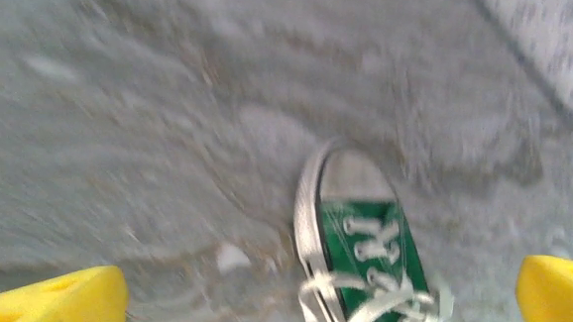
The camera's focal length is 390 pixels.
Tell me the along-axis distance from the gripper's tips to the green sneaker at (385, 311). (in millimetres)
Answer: The green sneaker at (385, 311) is 101 millimetres ahead.
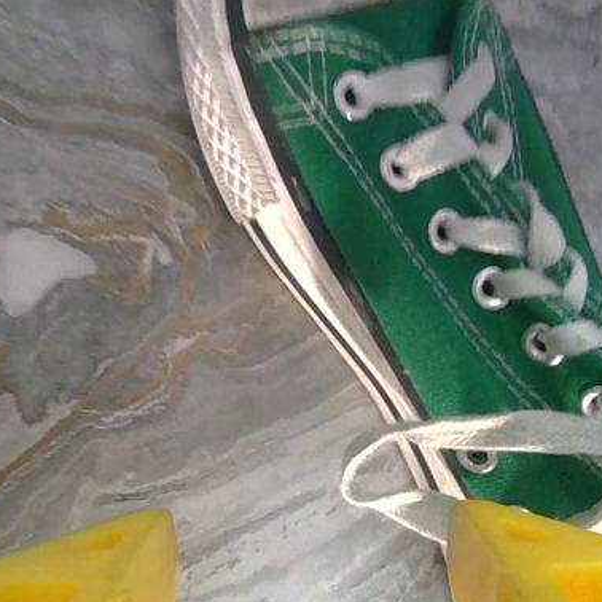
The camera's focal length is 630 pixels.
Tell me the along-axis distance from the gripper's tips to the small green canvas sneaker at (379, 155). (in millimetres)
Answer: The small green canvas sneaker at (379, 155) is 66 millimetres ahead.
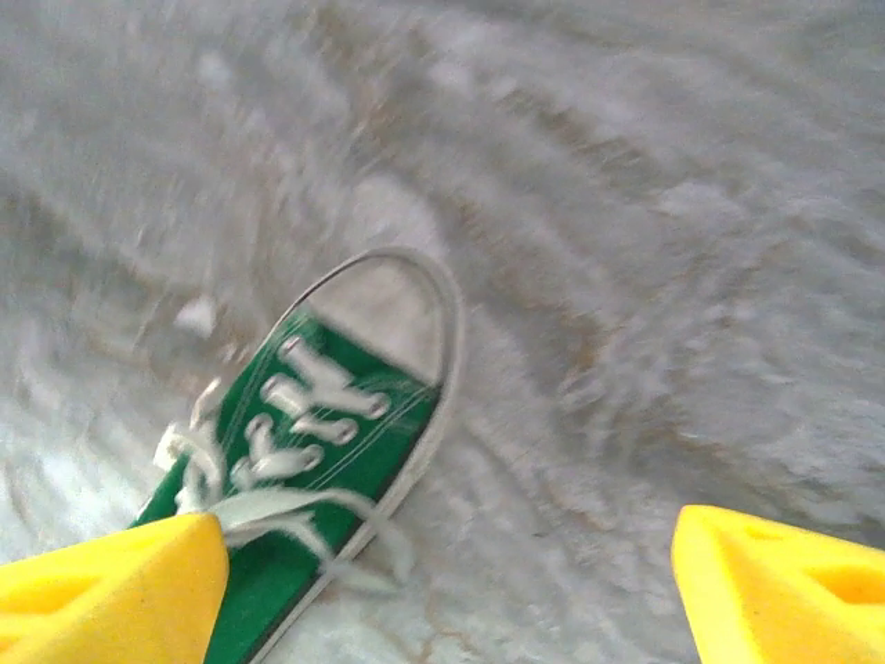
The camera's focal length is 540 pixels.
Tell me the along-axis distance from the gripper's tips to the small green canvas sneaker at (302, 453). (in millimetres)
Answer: The small green canvas sneaker at (302, 453) is 102 millimetres ahead.
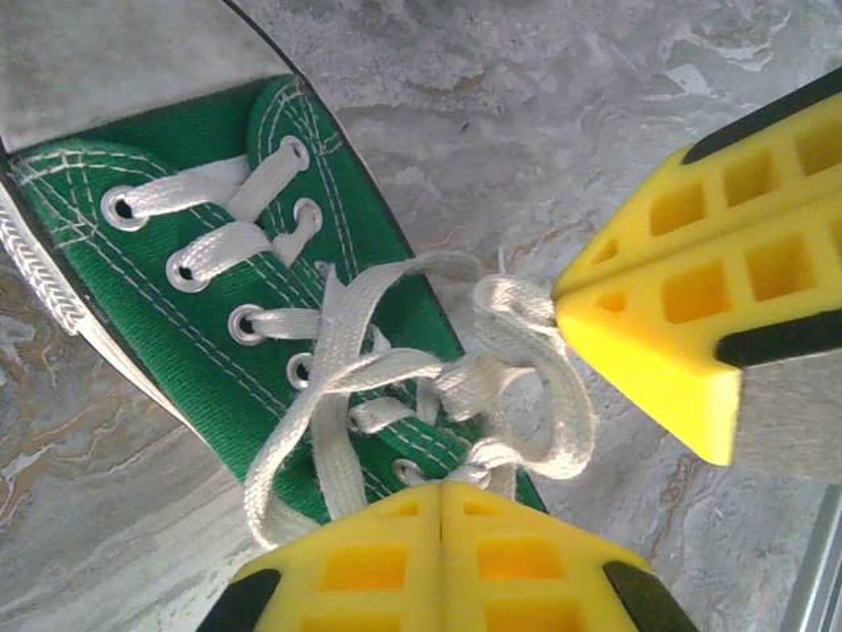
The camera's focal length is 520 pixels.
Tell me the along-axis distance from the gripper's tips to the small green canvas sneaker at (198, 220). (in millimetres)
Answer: The small green canvas sneaker at (198, 220) is 43 millimetres ahead.
